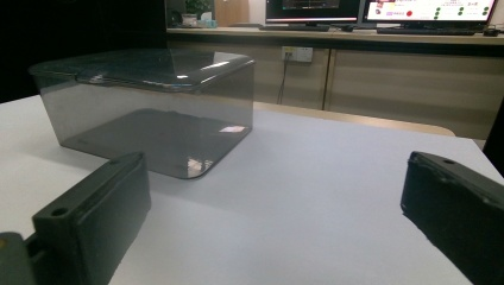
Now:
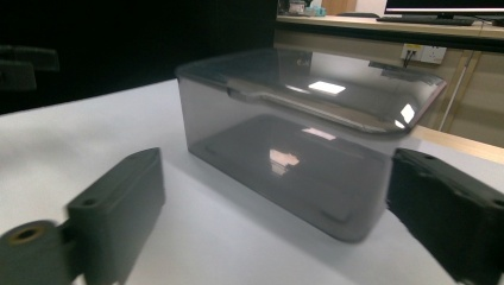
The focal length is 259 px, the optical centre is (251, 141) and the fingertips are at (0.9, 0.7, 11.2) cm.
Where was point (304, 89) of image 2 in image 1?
[136, 69]
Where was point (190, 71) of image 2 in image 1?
[43, 68]
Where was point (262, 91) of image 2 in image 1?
[100, 74]
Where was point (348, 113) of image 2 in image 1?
[159, 79]
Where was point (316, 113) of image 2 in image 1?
[137, 82]
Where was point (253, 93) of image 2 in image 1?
[94, 76]
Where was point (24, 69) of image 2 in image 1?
out of view
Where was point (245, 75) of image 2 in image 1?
[90, 65]
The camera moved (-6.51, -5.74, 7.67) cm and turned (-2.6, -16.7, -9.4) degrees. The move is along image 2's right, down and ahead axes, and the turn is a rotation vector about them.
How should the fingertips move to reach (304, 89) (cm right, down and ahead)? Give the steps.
Match in image 1: (136, 69)
Lens distortion: small
With the camera's turn undone = (136, 69) rotated by (2.6, 16.7, 9.4) degrees = (230, 51)
Disparity in x = 230 - 304 = -74 px
Pixels from centre = 230 - 251 = -21 px
Depth = (focal length * move right - pixels from centre * move ahead) / disparity = (259 * (-6.51) - (-21) * 7.67) / (-74) = (-1686.09 - (-161.07)) / (-74) = -1525.02 / (-74) = 20.6 cm
Right of the camera = (x - centre x) * depth / focal length = (304 - 251) * 20.6 / 259 = 4.2 cm
Down from the camera = (y - centre y) * depth / focal length = (89 - 141) * 20.6 / 259 = -4.1 cm
Offset = (right, down, depth) - fingertips = (4.2, -4.1, 20.6) - (0.9, 0.7, 11.2) = (3.3, -4.8, 9.4) cm
Would closing now pinch that exact spot? no
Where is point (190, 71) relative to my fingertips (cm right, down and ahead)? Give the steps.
Match in image 1: (43, 68)
Lens distortion: small, but the shift is too small to rely on once the turn is undone
Depth by eye ≈ 26.2 cm
Right of the camera = (x - centre x) * depth / focal length = (190 - 251) * 26.2 / 259 = -6.2 cm
Down from the camera = (y - centre y) * depth / focal length = (71 - 141) * 26.2 / 259 = -7.1 cm
Offset = (right, down, depth) - fingertips = (-6.2, -7.1, 26.2) - (0.9, 0.7, 11.2) = (-7.1, -7.8, 15.0) cm
Would closing now pinch that exact spot? no
